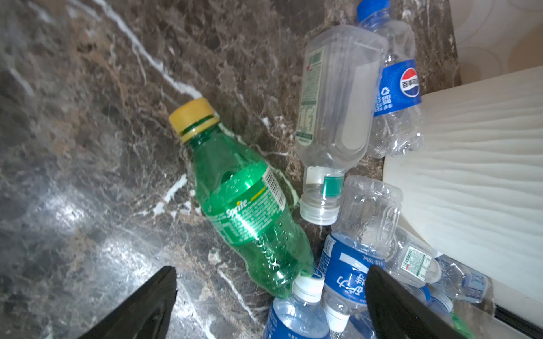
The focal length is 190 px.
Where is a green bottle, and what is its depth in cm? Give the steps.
Position in the image: (240, 197)
Edges: (177, 108), (298, 274)
Size in pixels = √((298 − 177)² + (274 − 108)²) = 205 px
Actual size ≈ 15.0 cm
Depth = focal length × actual size ÷ size in pixels = 190 × 15.0 ÷ 205 = 13.9 cm
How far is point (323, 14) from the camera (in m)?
0.203
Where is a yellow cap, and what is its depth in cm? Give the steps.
Position in the image: (196, 108)
Edges: (174, 129), (211, 107)
Size in pixels = √((211 − 174)² + (129 − 107)²) = 43 px
Actual size ≈ 3.0 cm
Depth = focal length × actual size ÷ size in pixels = 190 × 3.0 ÷ 43 = 13.3 cm
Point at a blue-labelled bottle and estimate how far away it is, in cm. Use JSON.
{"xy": [394, 136], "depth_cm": 19.7}
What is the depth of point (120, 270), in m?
0.154
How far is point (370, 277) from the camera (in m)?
0.091
